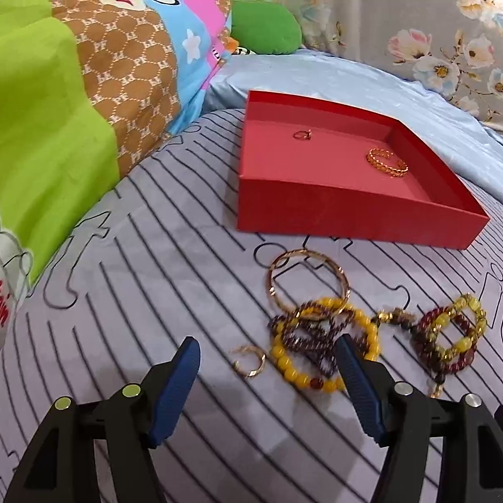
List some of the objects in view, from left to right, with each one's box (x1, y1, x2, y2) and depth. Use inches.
- red box: [238, 91, 489, 249], 10.1 in
- small gold ring: [266, 249, 351, 321], 6.5 in
- small gold ring: [293, 129, 312, 140], 12.4 in
- gold bangle: [366, 148, 409, 177], 11.7 in

